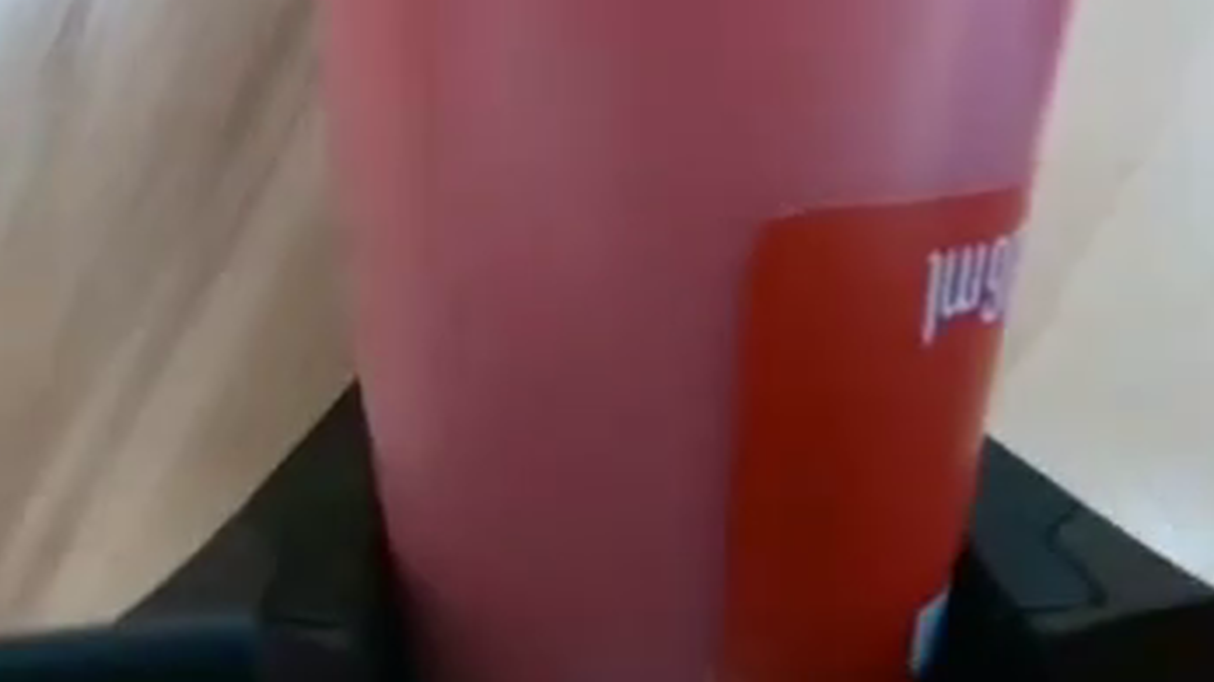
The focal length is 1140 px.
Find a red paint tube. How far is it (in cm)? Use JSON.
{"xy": [694, 302], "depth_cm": 6.2}
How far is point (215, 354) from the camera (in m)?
0.123
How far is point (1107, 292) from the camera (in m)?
0.142
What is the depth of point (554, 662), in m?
0.071
